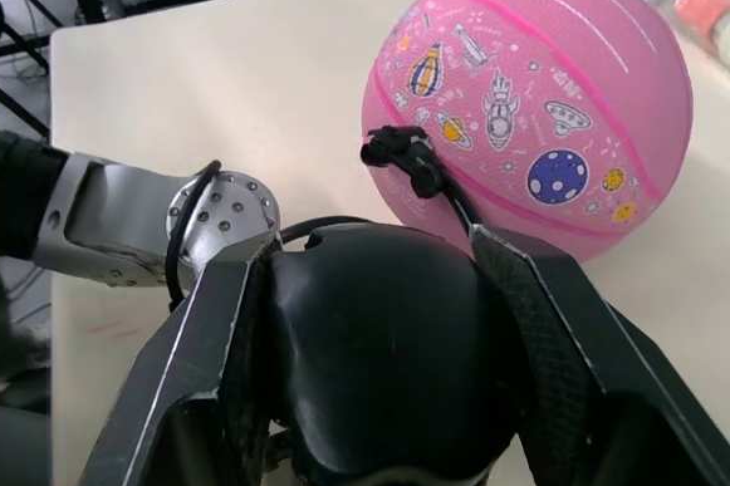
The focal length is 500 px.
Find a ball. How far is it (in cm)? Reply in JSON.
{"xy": [535, 67], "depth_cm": 20.9}
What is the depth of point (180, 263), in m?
0.236
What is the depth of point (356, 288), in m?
0.074
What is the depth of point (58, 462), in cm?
25.0
